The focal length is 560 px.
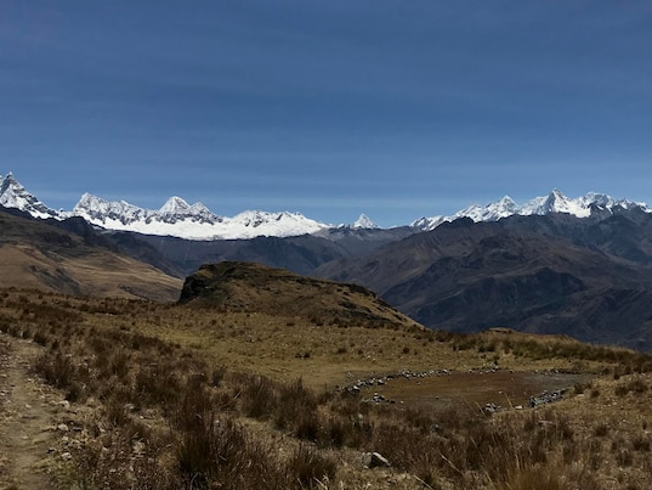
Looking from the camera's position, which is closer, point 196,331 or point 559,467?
point 559,467

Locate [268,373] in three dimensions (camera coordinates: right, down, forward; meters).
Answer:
(-2.55, 5.77, 25.25)

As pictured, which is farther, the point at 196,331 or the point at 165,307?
the point at 165,307

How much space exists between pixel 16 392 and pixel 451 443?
32.4ft

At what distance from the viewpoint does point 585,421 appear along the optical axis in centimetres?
1601

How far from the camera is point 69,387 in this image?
1361 cm

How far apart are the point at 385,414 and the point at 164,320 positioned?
26.0 m

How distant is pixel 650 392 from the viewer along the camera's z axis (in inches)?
734

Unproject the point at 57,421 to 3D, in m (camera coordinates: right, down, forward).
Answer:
(-5.19, 3.41, 11.01)

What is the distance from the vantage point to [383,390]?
77.5 feet

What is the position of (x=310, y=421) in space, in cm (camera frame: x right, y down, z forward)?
(-34, 385, 1236)

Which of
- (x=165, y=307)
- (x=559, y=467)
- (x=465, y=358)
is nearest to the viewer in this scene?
(x=559, y=467)

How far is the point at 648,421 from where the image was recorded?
51.7 feet

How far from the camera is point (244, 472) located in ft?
27.2

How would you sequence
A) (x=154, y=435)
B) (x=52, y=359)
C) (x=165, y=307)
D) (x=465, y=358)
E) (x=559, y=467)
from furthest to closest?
(x=165, y=307)
(x=465, y=358)
(x=52, y=359)
(x=154, y=435)
(x=559, y=467)

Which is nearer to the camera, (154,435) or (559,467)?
(559,467)

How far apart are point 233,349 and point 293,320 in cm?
1153

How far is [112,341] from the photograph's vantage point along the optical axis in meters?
23.1

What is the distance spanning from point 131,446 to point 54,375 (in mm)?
5806

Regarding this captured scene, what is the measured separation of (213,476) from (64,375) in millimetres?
7826

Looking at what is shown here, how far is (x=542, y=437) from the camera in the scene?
41.8ft

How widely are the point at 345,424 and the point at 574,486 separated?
227 inches

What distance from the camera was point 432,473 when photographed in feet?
30.0
